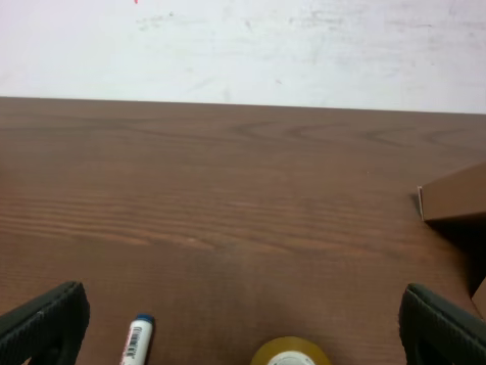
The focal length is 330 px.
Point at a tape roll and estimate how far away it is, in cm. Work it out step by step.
Location: (289, 352)
Opposite edges: (256, 352), (323, 352)
Span in the image = 323 - 256 = 67 px
True span: about 4.3 cm
Depth = focal length * true span / span in the image = 330 * 4.3 / 67 = 21.2 cm
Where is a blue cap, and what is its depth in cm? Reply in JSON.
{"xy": [141, 317], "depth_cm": 24.0}
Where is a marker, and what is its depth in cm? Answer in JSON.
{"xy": [135, 340], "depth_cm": 22.3}
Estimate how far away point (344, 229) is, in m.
0.34
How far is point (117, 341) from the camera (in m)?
0.24
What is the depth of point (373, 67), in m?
0.51
